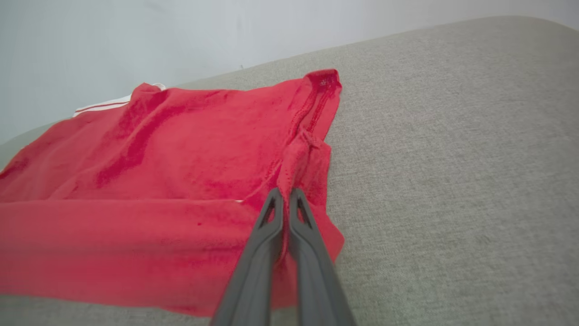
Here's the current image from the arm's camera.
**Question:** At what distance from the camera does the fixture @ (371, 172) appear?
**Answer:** Fixture not found.

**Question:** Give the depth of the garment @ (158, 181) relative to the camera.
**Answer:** ~167 millimeters.

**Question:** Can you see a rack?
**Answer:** No.

